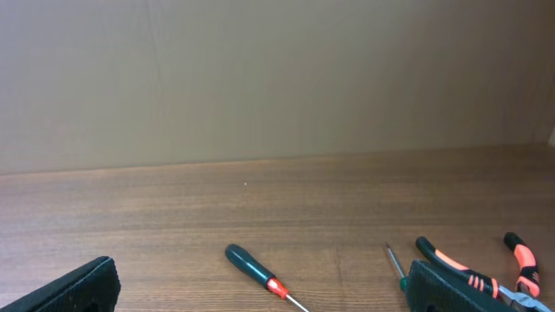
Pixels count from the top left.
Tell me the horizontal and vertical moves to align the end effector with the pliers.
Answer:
Right 238 mm, then down 158 mm.
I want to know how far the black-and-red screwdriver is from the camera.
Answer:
349 mm.
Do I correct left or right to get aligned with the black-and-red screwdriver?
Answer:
Left.
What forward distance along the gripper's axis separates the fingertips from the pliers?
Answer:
128 mm.
